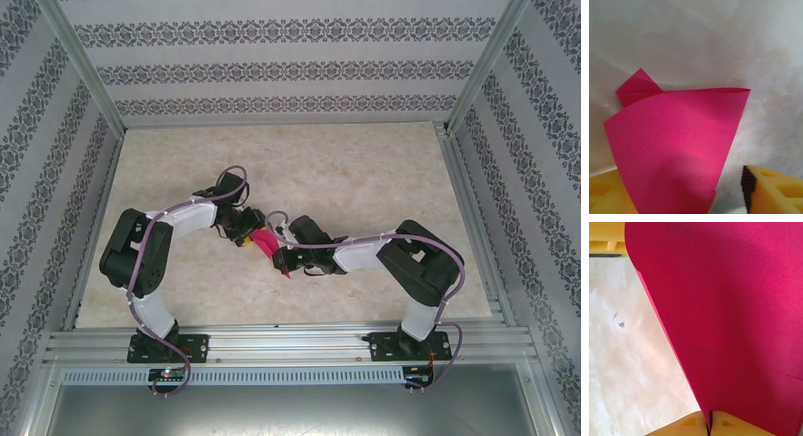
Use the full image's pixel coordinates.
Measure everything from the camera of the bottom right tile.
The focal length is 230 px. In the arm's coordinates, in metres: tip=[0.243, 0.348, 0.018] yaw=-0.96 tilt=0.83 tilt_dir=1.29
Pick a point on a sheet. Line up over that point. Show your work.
Sheet: pixel (743, 301)
Going straight down, the gripper lands at: (720, 420)
Offset right in the image ≈ 0.017 m
Offset up in the image ≈ 0.049 m
Image right, in the arm's axes = (cos(yaw), sin(yaw)) = (cos(-0.96), sin(-0.96)) = (0.574, -0.819)
Image up, in the arm's axes = (-sin(yaw), cos(yaw)) = (0.819, 0.574)
Move = offset right * image right + offset up * image up = 0.017 * (0.574, -0.819) + 0.049 * (0.819, 0.574) = (0.050, 0.014) m
Target = tip + move = (0.243, 0.348) + (0.050, 0.014) = (0.293, 0.362) m
Distance to move = sqrt(0.050^2 + 0.014^2) = 0.052 m
Lined up to begin with (within 0.02 m)? 0.052 >= 0.02, so no
